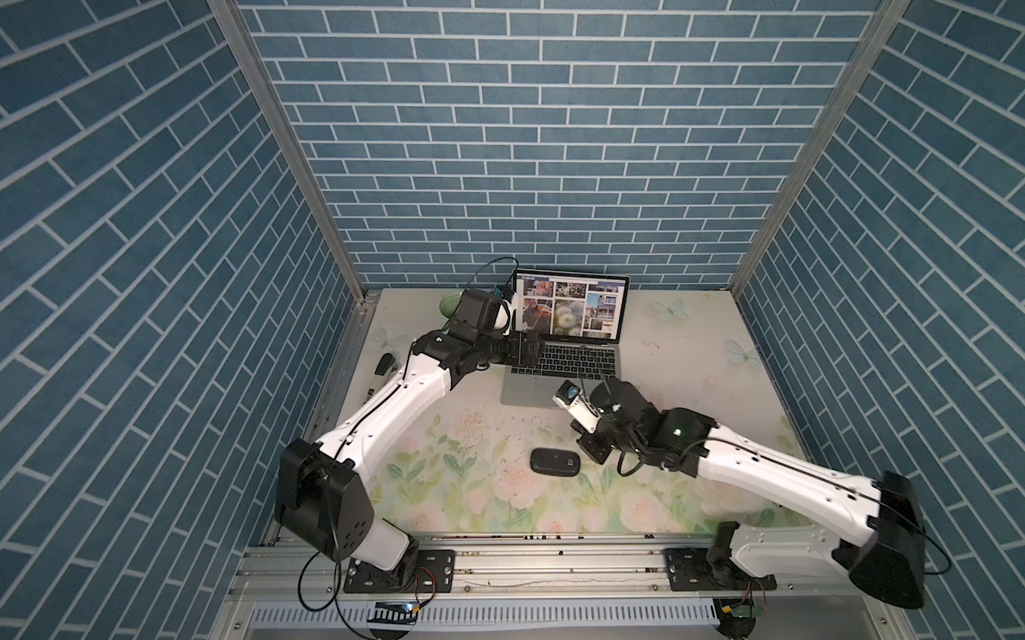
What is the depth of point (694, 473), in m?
0.53
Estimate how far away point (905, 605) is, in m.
0.43
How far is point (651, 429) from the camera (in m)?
0.58
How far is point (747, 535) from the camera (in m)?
0.63
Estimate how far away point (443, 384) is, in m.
0.55
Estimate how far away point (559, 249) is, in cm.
113.3
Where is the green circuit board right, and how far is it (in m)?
(739, 608), 0.725 m
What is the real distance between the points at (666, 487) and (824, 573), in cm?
35.9
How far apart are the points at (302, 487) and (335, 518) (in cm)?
7.5
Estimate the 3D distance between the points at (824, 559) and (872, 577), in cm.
6.5
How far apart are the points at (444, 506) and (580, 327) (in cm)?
55.2
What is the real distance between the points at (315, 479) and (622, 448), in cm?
42.7
